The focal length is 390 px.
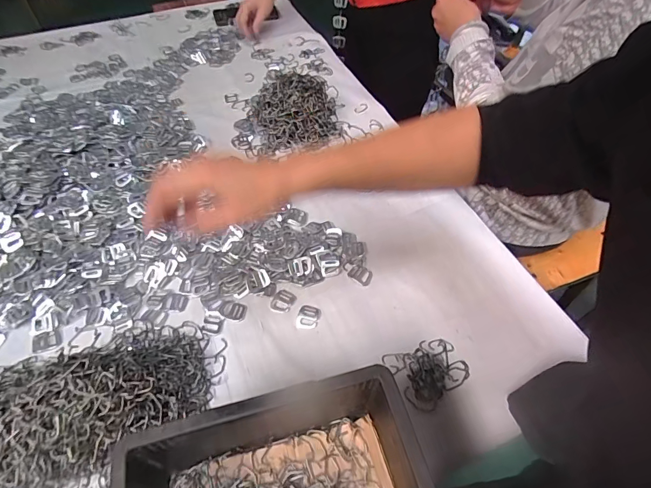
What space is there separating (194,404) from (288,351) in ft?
0.41

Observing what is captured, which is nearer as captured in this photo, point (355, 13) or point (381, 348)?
point (381, 348)

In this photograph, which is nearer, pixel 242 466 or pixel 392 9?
pixel 242 466

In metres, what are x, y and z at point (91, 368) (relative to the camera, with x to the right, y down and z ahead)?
(-0.232, 0.123, 0.388)

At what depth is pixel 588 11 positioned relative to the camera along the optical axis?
0.40 metres

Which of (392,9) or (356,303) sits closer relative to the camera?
(356,303)

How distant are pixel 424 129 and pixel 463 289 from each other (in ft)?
0.94

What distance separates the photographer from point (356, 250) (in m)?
0.59

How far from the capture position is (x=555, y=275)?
0.77m

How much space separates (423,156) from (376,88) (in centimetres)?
90.2

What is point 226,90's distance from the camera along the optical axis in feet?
2.72

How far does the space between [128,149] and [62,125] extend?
4.83 inches

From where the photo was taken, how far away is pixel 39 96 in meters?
0.81

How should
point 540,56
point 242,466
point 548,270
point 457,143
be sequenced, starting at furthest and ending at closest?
point 548,270
point 540,56
point 242,466
point 457,143

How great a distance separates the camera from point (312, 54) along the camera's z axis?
3.024 ft

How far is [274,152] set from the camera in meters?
0.72

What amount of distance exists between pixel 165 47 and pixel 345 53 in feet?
1.45

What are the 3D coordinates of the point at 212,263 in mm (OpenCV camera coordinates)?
(-161, 29, 560)

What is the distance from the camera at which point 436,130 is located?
36.3cm

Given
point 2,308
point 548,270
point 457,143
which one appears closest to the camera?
point 457,143

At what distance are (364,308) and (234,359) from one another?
181mm

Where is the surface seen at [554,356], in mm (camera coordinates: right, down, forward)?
(291, 143, 504)

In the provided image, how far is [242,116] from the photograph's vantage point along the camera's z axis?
781 mm
